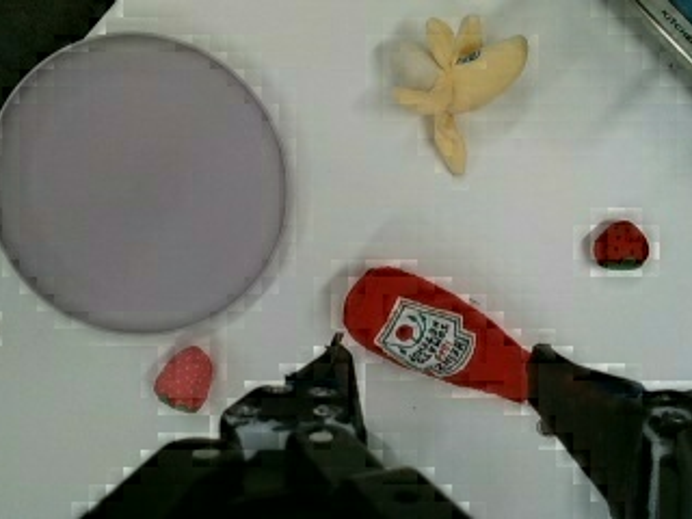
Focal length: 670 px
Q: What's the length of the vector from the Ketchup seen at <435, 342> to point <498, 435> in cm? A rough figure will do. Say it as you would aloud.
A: Eleven centimetres
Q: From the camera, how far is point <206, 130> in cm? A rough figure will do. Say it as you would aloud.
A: Fifty-three centimetres
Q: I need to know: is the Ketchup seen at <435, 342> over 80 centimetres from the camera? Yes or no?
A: No
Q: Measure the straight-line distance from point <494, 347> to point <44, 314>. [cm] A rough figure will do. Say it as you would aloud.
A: Thirty-seven centimetres
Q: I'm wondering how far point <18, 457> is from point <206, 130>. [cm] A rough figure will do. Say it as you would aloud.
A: Thirty-one centimetres
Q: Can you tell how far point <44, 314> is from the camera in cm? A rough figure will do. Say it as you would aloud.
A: Fifty-four centimetres
